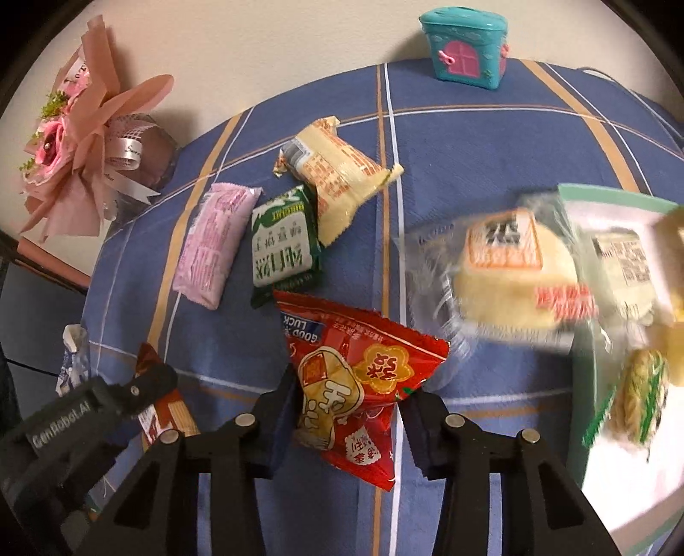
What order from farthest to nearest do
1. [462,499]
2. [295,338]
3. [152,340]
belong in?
1. [152,340]
2. [295,338]
3. [462,499]

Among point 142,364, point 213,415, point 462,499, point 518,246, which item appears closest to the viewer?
point 462,499

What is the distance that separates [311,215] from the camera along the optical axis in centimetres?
15.6

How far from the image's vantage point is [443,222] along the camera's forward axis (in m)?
0.144

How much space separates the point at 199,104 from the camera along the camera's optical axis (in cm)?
28.2

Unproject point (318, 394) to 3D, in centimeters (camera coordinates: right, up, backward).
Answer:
(-1.1, -3.5, -9.3)

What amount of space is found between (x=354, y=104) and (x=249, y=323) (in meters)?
0.230

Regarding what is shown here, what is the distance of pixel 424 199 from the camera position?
0.500ft

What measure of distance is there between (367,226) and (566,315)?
0.405 feet

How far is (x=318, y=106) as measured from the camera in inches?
9.15

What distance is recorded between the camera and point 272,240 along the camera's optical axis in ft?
0.503

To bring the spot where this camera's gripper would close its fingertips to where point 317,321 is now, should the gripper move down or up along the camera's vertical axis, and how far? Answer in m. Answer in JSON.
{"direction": "up", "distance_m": 0.029}

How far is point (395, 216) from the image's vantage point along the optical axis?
0.156 metres

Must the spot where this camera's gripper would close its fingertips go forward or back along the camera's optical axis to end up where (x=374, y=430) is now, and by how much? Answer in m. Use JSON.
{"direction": "back", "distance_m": 0.033}

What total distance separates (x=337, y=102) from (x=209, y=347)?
269 millimetres

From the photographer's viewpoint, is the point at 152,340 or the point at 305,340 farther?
the point at 152,340

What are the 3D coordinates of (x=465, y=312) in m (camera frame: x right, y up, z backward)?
(0.043, -0.004, -0.088)

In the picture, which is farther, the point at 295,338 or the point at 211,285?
the point at 211,285

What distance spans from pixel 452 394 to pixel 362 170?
0.426ft

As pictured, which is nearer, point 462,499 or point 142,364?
point 462,499

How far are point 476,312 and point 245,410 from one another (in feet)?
0.478

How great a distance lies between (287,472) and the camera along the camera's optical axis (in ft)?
0.423

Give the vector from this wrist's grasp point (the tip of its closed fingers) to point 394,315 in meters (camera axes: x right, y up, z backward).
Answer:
(0.025, 0.029, -0.009)

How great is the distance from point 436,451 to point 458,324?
46mm

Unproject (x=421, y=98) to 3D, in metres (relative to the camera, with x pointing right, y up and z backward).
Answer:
(0.071, 0.191, -0.187)

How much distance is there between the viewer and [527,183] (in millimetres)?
130

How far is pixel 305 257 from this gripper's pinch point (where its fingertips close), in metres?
0.067
